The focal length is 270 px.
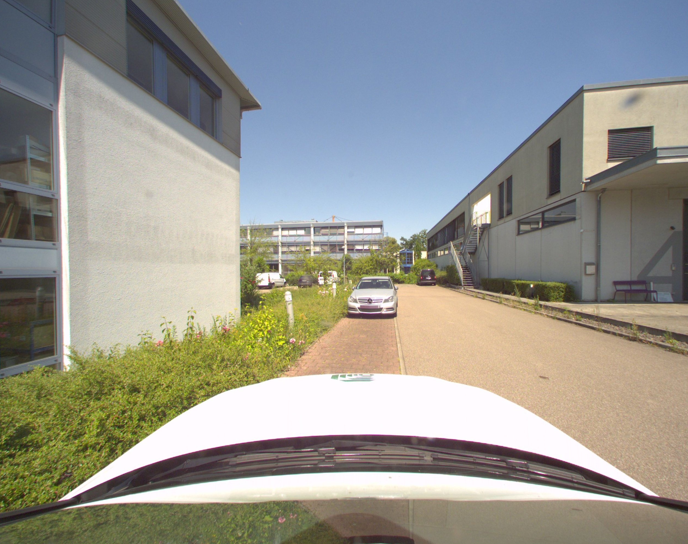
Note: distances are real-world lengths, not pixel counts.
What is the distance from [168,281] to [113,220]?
6.68 ft

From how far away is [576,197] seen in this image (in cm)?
1159

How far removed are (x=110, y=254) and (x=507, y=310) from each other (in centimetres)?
1295

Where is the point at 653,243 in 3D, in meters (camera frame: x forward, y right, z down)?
(10.81, 12.89, -1.18)

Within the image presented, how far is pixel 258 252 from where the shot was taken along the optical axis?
4610cm

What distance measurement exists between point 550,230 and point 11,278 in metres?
18.8

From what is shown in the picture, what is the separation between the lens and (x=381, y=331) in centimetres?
704

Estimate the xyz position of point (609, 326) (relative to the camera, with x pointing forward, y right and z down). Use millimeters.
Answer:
(6843, 6992, 1410)

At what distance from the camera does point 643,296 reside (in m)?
10.9

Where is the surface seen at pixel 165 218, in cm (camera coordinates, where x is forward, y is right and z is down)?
(761, -502, -147)

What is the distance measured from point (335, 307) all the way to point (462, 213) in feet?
85.1

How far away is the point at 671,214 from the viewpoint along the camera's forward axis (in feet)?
35.1

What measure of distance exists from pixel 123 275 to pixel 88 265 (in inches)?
29.0

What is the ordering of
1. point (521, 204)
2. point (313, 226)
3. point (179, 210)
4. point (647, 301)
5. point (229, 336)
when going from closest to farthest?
point (229, 336), point (179, 210), point (647, 301), point (521, 204), point (313, 226)

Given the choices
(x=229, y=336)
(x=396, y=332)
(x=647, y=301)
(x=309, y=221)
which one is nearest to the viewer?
(x=229, y=336)

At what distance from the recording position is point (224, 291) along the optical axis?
1008cm

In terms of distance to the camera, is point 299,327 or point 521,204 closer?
point 299,327

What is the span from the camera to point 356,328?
775cm

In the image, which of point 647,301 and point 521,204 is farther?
point 521,204

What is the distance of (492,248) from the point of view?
21.1 meters

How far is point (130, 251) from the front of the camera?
6.62m

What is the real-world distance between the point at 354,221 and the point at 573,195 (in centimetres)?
3730

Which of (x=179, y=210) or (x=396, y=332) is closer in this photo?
(x=396, y=332)
